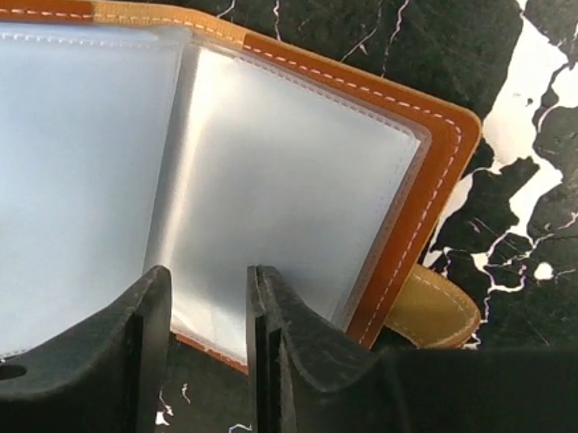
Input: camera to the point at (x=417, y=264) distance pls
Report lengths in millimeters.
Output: Maybe 137 mm.
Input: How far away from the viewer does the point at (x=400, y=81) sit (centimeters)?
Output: Looks like 12.2 cm.
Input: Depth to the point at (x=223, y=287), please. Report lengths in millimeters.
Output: 150 mm from the camera.
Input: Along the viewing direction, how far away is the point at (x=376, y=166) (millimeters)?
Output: Roughly 121 mm.
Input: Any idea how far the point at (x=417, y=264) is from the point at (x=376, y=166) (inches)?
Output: ~1.2 in
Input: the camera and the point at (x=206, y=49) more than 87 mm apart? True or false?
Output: true
